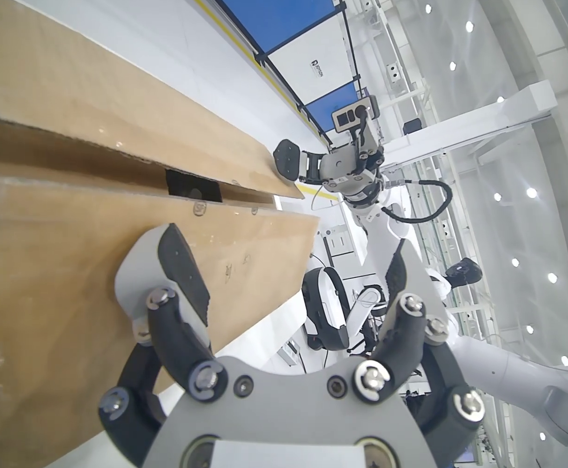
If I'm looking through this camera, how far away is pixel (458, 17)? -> 5.5 m or so.
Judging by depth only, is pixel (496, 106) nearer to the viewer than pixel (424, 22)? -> Yes
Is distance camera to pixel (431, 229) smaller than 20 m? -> Yes
